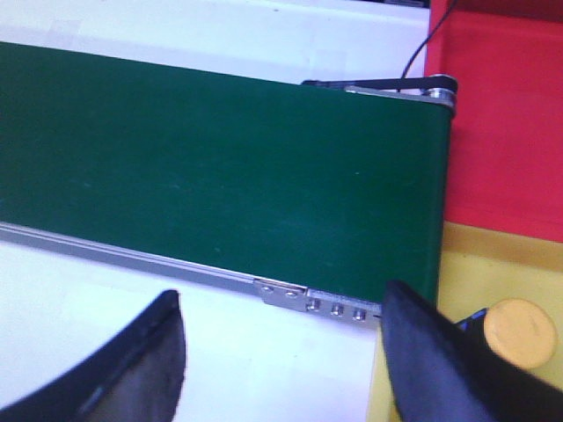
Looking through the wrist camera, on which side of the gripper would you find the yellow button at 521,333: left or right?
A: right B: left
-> A
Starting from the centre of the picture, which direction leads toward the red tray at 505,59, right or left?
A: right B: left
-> A
